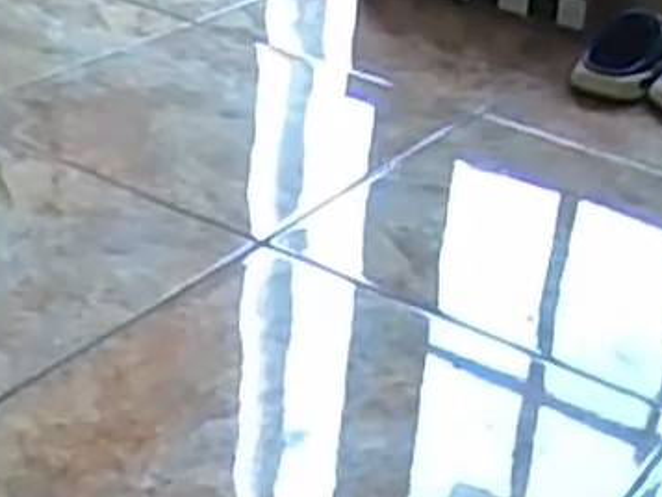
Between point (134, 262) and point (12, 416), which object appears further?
point (134, 262)

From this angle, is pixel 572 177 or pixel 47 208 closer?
pixel 47 208

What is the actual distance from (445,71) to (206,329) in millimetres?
622

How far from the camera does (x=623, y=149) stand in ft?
4.573

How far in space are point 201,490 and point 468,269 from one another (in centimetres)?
130.6

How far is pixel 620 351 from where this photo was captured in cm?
193.9

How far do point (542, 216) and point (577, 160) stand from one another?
652 mm

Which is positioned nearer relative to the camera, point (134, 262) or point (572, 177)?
point (134, 262)

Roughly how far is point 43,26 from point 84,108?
261mm

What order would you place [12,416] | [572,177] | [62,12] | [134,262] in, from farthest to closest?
[62,12], [572,177], [134,262], [12,416]

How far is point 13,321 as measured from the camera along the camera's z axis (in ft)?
3.320

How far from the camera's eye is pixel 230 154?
1.314 meters

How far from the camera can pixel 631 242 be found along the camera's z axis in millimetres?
1935

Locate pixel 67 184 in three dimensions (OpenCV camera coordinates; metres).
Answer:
(-0.243, -0.059, 1.208)

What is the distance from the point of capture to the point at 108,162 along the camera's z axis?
49.01 inches

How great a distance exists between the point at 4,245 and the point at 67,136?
0.675 feet

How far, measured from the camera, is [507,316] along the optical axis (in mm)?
2076

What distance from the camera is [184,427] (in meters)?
0.906

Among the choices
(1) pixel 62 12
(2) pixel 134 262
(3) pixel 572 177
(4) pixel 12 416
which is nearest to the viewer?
(4) pixel 12 416

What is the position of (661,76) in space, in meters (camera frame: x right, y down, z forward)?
(0.386, -0.201, 1.502)

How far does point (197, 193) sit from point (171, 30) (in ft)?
1.417

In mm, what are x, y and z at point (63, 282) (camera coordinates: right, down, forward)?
(-218, 28, 1065)

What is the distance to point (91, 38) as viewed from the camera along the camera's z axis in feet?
5.049
